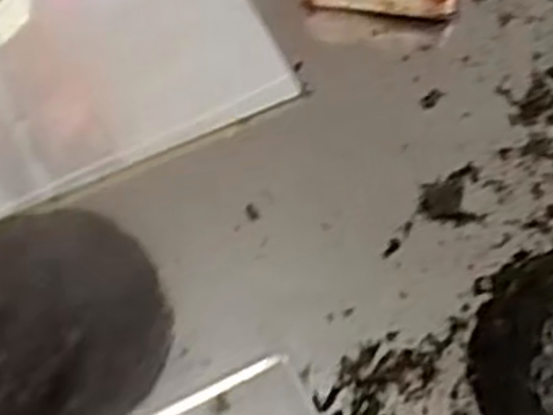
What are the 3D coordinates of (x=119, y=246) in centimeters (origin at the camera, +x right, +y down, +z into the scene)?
(-12.9, 3.1, 78.2)

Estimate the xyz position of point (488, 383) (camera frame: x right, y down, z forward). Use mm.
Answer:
(162, 133, 711)

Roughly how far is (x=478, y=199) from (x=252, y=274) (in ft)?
0.685

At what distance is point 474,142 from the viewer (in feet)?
2.766

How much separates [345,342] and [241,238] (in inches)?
4.93

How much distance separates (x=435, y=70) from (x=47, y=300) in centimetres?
40.7

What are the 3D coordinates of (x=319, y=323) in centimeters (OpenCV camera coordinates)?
(3.6, 9.4, 76.6)

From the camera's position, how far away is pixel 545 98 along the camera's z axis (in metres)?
0.865

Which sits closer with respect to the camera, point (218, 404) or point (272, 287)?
point (218, 404)

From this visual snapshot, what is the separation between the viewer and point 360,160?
83.0 cm

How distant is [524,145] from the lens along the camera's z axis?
0.839 m

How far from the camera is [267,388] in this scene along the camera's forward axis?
0.544 meters

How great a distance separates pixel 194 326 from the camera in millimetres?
762

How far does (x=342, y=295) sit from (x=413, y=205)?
0.107 meters

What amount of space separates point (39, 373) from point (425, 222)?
33.7cm

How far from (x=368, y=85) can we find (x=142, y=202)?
9.34 inches

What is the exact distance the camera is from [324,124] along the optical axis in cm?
84.2

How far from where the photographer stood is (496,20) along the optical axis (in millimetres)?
904

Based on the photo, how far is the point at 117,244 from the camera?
783mm
